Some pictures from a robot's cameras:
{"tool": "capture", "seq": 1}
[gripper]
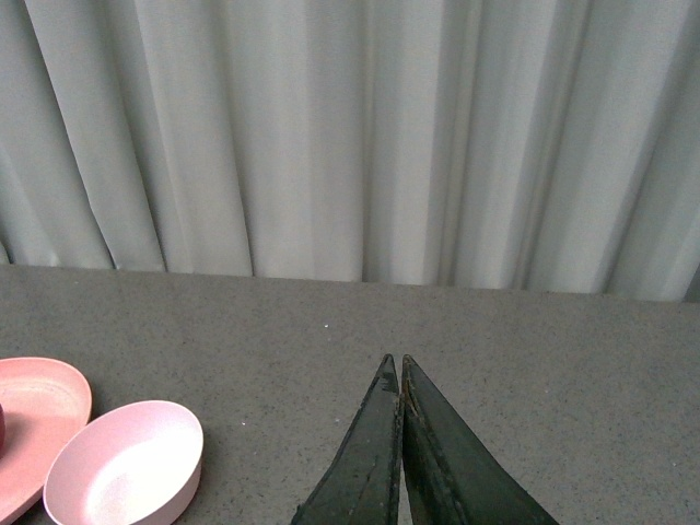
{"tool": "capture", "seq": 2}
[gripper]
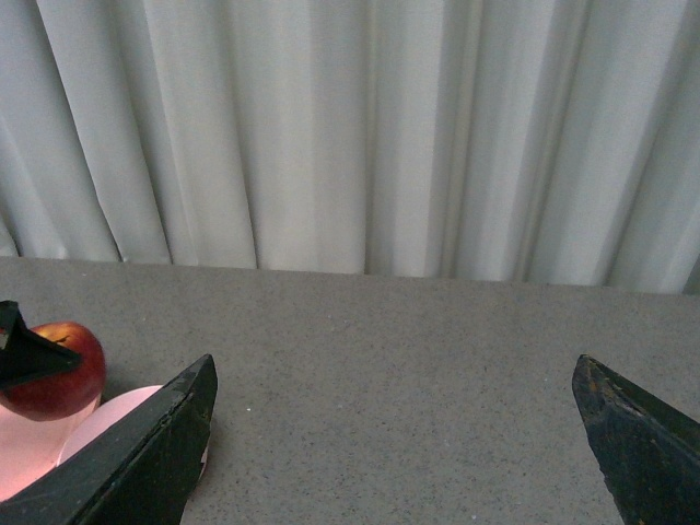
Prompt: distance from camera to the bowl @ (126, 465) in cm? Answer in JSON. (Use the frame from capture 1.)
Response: {"value_cm": 40}

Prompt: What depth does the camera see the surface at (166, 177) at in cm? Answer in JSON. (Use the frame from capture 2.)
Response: {"value_cm": 65}

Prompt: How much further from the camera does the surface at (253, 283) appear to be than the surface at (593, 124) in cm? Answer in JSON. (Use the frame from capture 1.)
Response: {"value_cm": 11}

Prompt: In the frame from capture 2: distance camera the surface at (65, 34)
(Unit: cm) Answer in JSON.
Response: {"value_cm": 52}

